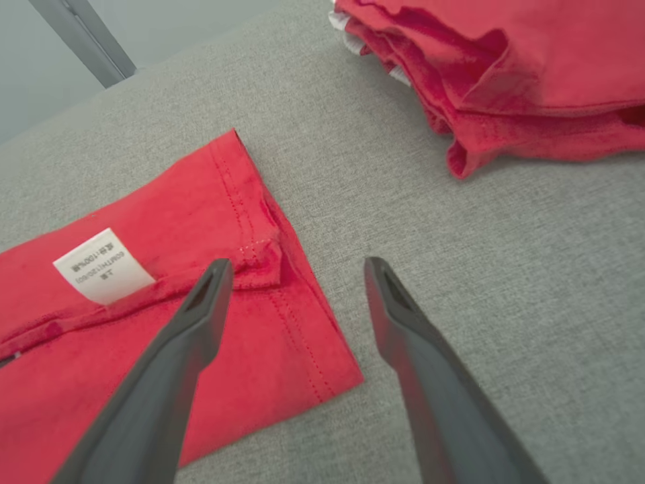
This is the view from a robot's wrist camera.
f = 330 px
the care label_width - 2.7cm.
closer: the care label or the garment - The care label.
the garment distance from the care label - 6.3cm.
